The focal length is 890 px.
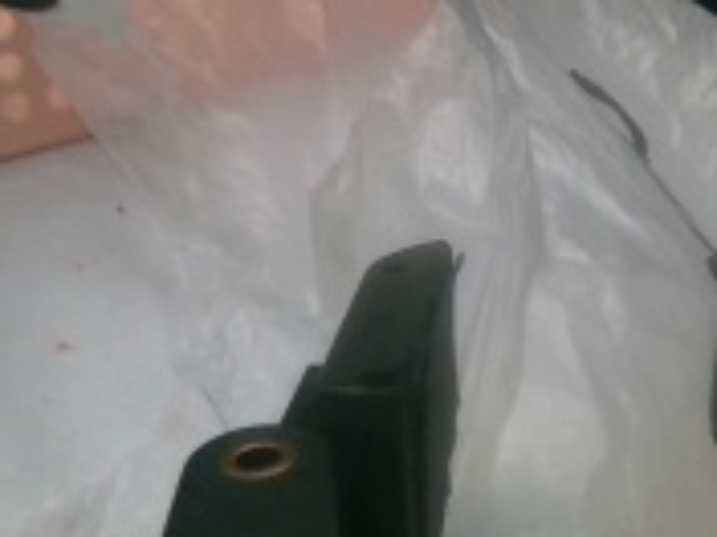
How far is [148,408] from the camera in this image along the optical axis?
263mm

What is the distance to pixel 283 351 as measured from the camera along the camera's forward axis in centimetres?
27.6

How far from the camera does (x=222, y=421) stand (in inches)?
10.28

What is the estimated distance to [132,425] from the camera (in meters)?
0.259

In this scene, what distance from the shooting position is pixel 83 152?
1.126ft

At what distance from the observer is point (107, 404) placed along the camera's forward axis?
263 mm

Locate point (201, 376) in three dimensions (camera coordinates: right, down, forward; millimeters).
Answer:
(-45, 32, 272)

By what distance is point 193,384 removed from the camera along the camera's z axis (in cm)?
27.0

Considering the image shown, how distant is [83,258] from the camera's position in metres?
0.304

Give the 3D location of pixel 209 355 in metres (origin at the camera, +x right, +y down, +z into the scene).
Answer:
(-0.043, 0.027, 0.278)

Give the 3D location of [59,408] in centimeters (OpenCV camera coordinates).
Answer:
(-8.1, 3.9, 26.2)

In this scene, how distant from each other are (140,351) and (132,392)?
0.050ft

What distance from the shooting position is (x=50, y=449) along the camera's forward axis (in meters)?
0.252
